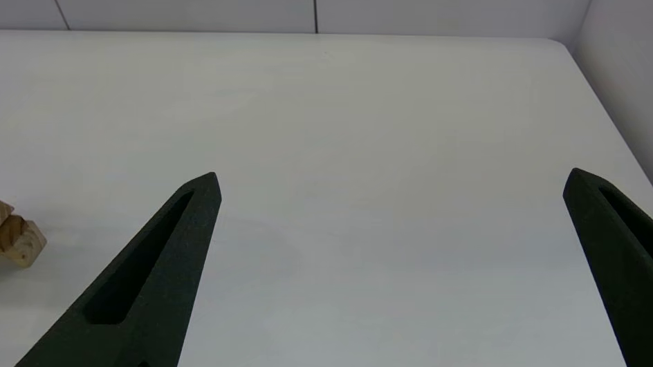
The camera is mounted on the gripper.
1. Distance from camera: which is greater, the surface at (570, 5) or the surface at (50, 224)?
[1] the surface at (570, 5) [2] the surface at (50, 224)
[1] the surface at (570, 5)
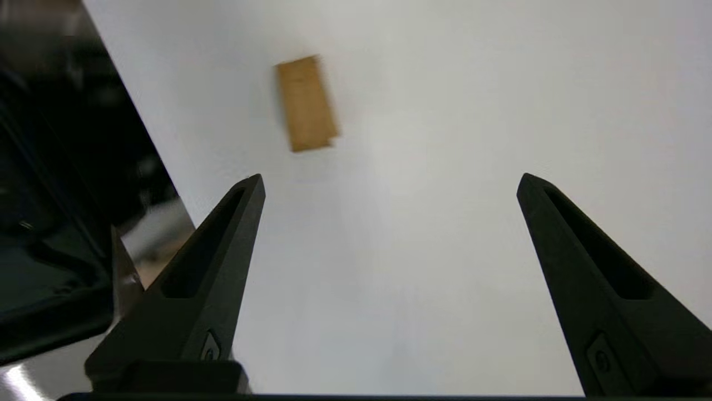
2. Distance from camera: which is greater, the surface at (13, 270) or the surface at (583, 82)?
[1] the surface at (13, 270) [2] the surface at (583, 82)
[2] the surface at (583, 82)
